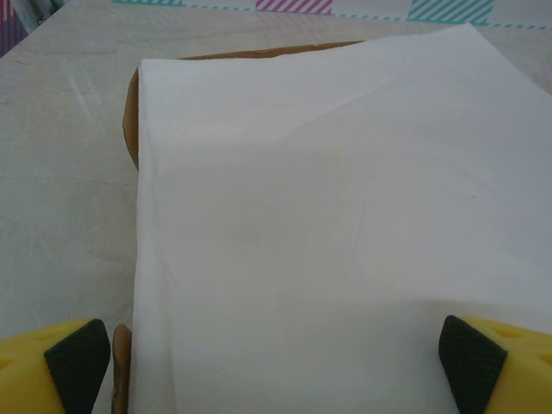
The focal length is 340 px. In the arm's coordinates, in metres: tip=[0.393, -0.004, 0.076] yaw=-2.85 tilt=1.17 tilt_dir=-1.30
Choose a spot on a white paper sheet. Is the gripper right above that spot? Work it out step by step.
White paper sheet: at (338, 198)
Where the gripper would land: (273, 336)
Gap right in the picture ≈ 0.023 m
Gap up in the picture ≈ 0.046 m
Picture right, in the arm's axes = (cos(yaw), sin(yaw)) = (cos(-2.85), sin(-2.85)) = (-0.958, -0.287)
Picture up, in the arm's axes = (-sin(yaw), cos(yaw)) = (0.287, -0.958)
Move = gap right × picture right + gap up × picture up = 0.023 × (-0.958, -0.287) + 0.046 × (0.287, -0.958) = (-0.009, -0.051) m
Target = tip + move = (0.393, -0.004) + (-0.009, -0.051) = (0.384, -0.055) m
Length of the move = √((-0.009)² + (-0.051)²) = 0.052 m
Lined up (within 0.02 m)? 0.052 ≥ 0.02, so no
